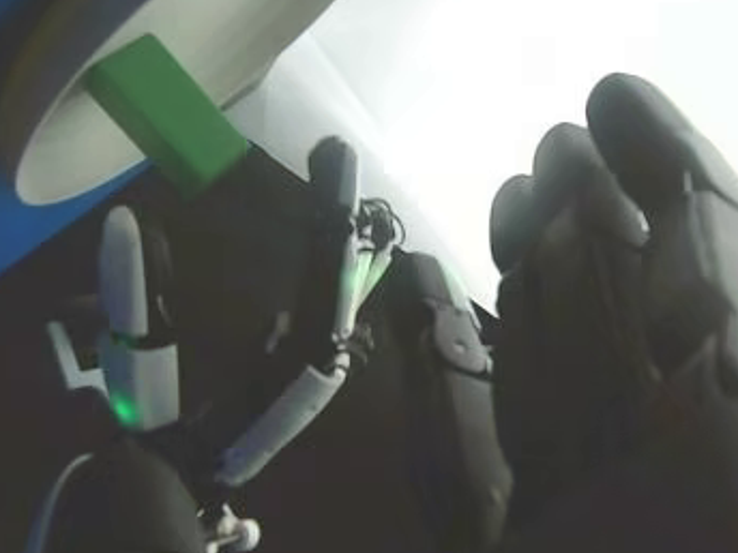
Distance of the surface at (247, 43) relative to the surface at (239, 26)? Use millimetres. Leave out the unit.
11
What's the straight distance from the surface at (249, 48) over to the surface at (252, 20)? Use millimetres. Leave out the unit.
16
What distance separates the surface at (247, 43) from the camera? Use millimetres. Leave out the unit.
396
